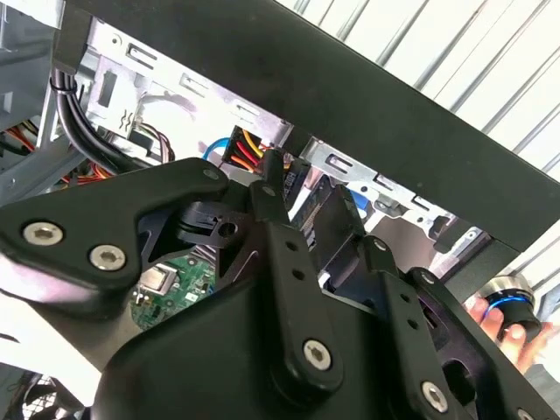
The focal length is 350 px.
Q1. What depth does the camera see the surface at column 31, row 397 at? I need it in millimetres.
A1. 344

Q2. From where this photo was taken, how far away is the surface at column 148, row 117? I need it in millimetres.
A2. 318

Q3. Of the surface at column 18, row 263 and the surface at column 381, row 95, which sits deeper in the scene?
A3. surface at column 381, row 95

